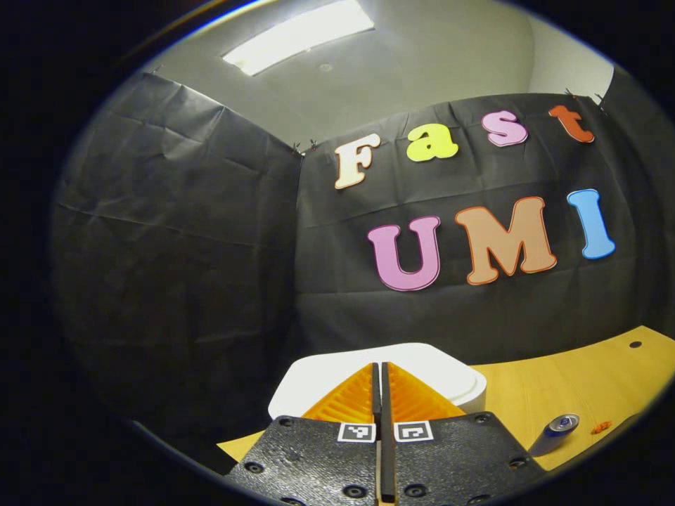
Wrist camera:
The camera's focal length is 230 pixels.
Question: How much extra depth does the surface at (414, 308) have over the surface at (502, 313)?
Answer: 7.3 inches behind.

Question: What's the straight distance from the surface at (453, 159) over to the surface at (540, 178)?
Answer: About 13.7 inches apart.

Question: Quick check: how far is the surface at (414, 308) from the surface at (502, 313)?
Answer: I'd say 12.4 inches.

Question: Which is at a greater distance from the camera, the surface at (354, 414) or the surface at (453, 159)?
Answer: I think the surface at (453, 159).

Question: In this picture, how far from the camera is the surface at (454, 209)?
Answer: The surface at (454, 209) sits about 26.8 inches away.

